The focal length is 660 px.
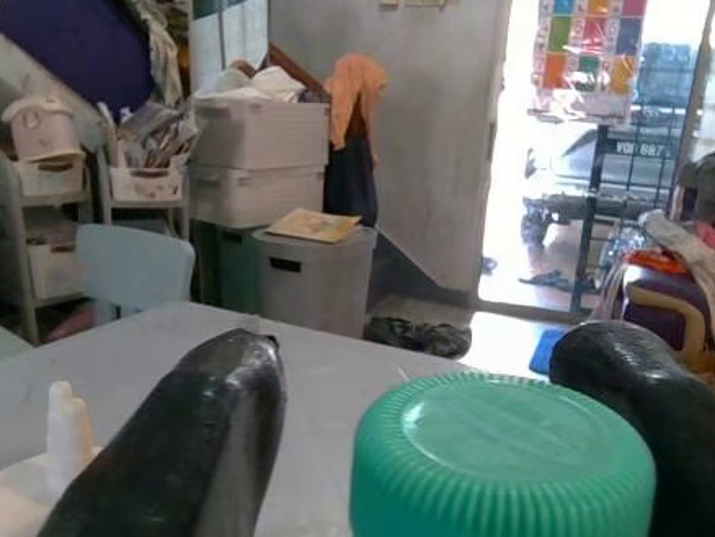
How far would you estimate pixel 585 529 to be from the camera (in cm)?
5.7

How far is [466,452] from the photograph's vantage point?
0.208ft

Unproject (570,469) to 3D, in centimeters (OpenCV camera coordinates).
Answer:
(2.0, 1.9, 6.1)

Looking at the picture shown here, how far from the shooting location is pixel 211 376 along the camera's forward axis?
0.07 metres

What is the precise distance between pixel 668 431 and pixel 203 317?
771 mm

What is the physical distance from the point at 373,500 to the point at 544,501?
0.055 feet

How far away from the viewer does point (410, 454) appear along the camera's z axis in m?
0.06

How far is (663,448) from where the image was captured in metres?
0.07

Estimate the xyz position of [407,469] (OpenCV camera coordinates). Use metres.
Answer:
(0.005, 0.019, 0.062)

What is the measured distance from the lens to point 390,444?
2.60 inches

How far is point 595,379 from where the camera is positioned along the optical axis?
8.2cm

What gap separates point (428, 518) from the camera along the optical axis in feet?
0.19

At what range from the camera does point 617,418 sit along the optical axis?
0.231 ft

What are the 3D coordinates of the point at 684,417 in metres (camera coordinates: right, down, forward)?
(0.035, 0.016, 0.069)
